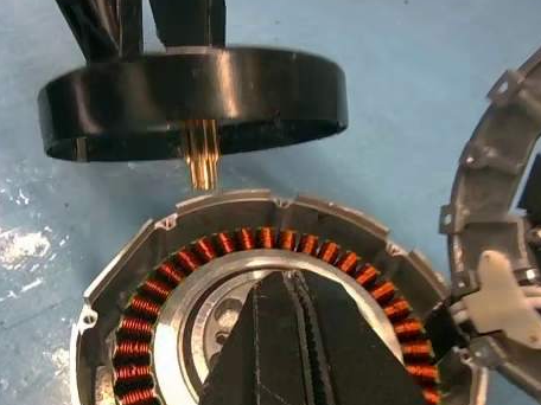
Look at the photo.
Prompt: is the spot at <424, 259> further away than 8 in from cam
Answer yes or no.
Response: no

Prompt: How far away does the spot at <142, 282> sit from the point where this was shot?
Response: about 4.7 in

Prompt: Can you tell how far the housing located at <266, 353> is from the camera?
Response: about 2.8 in

